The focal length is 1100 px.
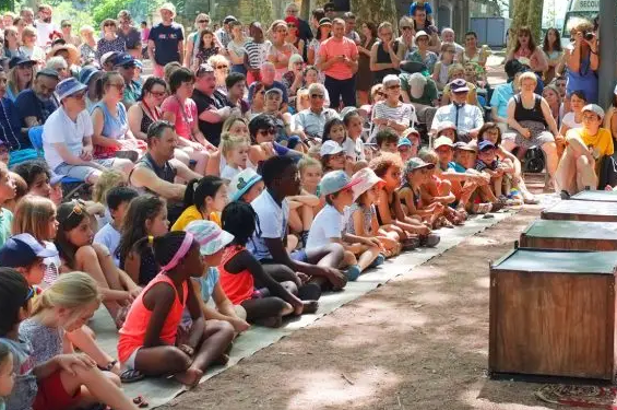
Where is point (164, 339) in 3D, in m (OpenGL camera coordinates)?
(-0.74, -0.69, -5.83)

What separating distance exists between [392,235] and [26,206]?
3.78 metres

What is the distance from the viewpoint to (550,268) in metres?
5.46

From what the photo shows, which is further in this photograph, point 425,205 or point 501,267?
point 425,205

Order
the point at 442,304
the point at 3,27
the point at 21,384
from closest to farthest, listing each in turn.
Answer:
the point at 21,384, the point at 442,304, the point at 3,27

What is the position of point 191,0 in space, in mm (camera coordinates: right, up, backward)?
(-5420, 9509, -51596)

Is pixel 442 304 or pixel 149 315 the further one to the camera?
pixel 442 304

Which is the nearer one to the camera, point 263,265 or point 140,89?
point 263,265

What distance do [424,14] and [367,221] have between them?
31.3ft

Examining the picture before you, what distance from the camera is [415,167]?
1001cm

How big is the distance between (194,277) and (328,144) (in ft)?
12.4

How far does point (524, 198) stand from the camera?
1175 cm

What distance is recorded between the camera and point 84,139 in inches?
352

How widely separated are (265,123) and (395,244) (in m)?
1.56

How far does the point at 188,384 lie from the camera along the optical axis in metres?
5.67

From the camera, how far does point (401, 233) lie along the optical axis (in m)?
9.25

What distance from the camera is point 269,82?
13146mm

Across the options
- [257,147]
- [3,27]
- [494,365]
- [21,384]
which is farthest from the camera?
[3,27]

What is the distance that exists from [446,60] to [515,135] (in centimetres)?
254

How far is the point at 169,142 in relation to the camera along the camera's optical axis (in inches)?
336

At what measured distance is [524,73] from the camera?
12.8 m

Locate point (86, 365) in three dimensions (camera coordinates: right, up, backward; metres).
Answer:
(-0.95, -0.69, -4.88)

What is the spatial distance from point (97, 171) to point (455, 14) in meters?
54.6
